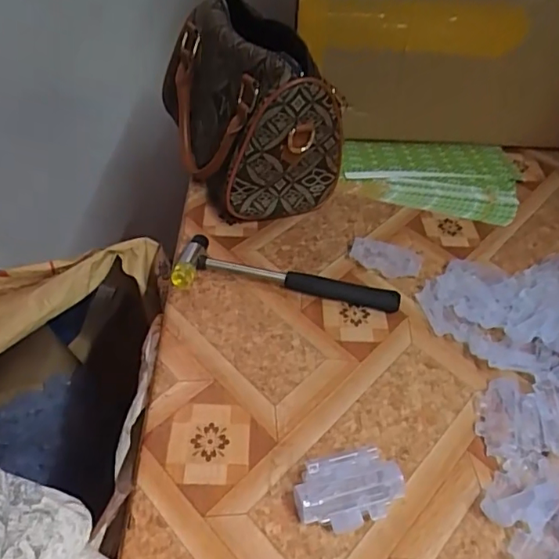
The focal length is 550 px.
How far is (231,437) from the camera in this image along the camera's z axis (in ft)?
1.33

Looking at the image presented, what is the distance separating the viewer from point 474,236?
0.61 meters

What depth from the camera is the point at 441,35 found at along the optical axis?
2.160ft

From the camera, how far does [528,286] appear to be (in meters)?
0.50

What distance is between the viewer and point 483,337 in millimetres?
484

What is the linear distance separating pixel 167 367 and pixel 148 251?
0.948ft

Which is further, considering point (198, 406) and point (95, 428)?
point (95, 428)

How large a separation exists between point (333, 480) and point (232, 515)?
7.1 centimetres

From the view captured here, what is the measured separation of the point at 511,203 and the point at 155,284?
0.44 meters

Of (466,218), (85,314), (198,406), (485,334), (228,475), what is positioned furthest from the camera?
(85,314)

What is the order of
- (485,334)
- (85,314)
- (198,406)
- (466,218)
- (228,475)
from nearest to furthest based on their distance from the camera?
(228,475), (198,406), (485,334), (466,218), (85,314)

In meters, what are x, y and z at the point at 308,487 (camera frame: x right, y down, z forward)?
(0.019, 0.135, 0.357)

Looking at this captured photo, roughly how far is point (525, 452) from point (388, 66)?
479 mm

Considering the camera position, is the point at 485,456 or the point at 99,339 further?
the point at 99,339

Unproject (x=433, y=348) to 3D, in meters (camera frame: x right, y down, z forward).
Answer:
(0.135, 0.061, 0.482)

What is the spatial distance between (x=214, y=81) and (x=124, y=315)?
0.59m

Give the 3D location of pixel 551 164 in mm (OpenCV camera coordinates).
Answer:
(366, -155, 738)

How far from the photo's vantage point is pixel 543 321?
468 mm

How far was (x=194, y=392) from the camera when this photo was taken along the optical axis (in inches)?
17.08

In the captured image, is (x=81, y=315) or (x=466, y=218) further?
(x=81, y=315)

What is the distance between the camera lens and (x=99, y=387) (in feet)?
3.87

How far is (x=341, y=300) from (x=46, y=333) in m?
0.87

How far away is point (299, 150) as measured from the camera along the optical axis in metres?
0.55
